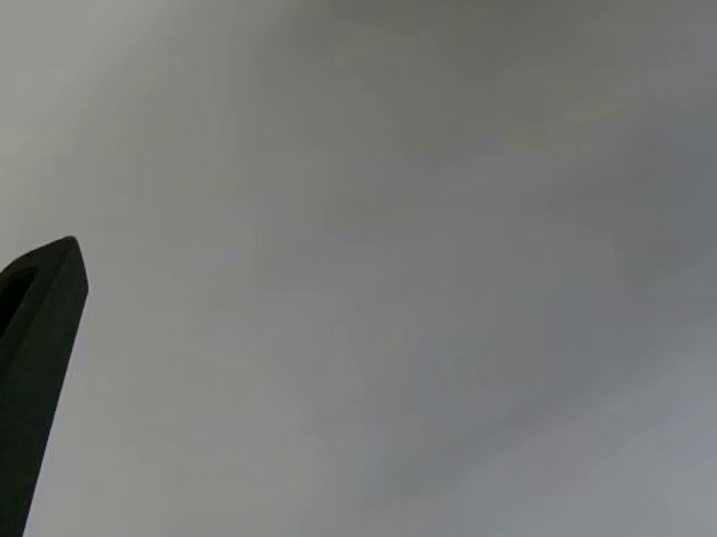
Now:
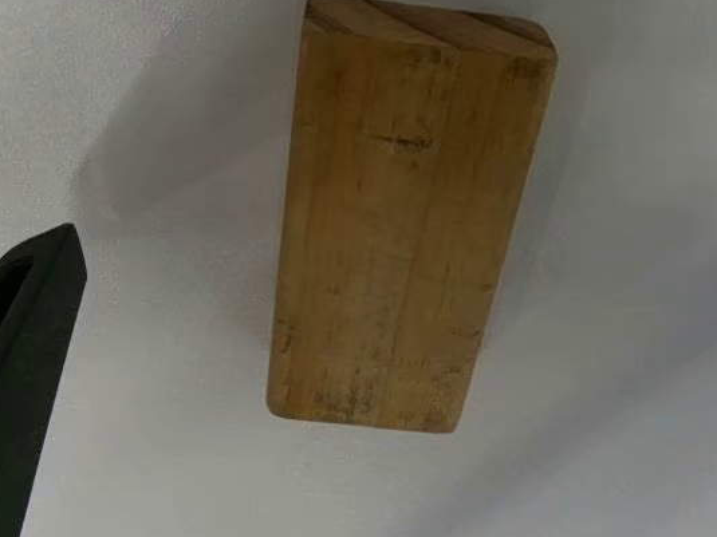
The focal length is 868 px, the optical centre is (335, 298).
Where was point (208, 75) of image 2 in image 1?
out of view
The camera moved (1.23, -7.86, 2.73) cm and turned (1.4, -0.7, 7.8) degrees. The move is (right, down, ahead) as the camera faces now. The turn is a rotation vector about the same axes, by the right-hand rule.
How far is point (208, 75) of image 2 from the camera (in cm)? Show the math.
Match in image 1: out of view, so can't triangulate
Depth ≈ 14.9 cm
